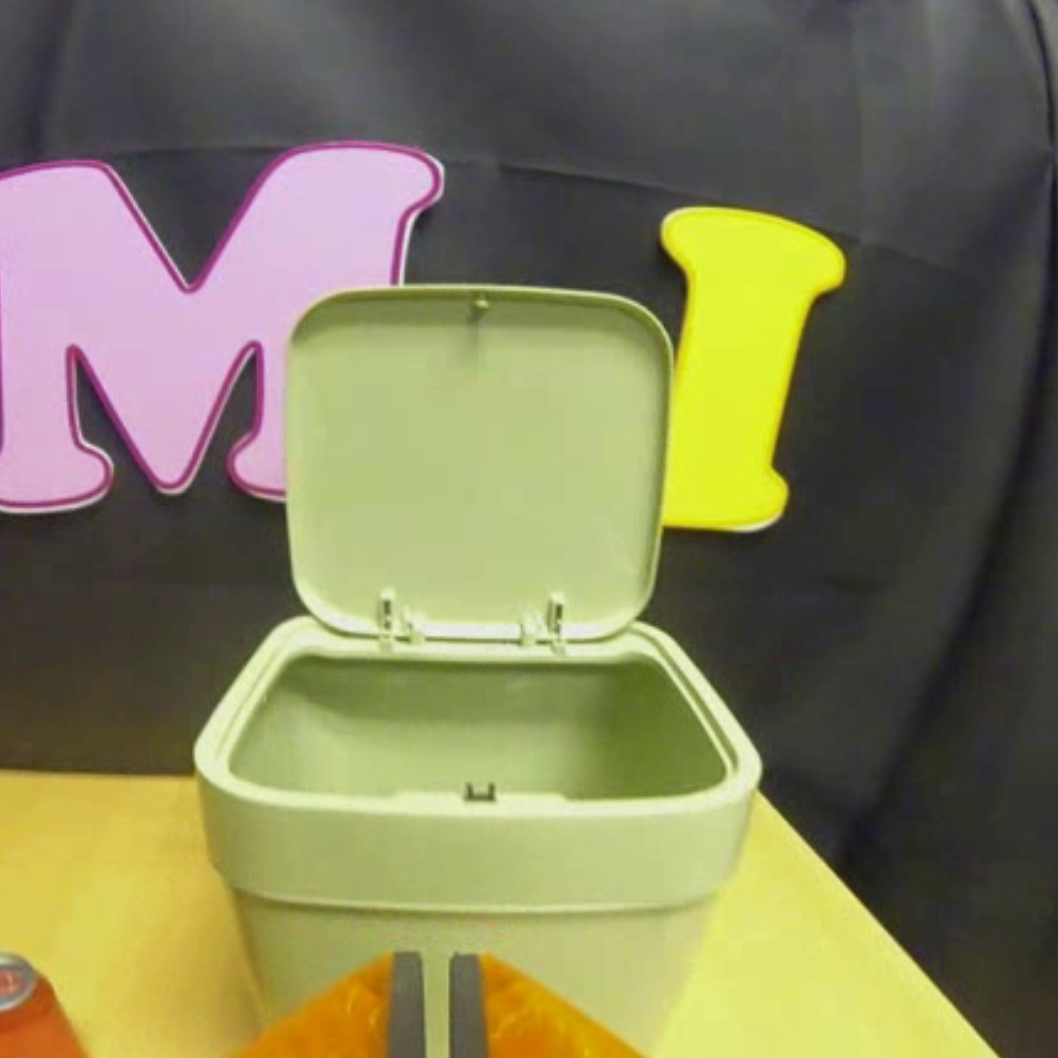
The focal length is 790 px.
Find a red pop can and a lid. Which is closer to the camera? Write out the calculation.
Red pop can: pixel (3, 1007), depth ≈ 31.6 cm
Lid: pixel (477, 398), depth ≈ 36.5 cm
Compare the depths: 31.6 < 36.5
Answer: red pop can
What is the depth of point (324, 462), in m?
0.379
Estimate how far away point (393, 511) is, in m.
0.389
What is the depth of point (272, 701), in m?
0.354
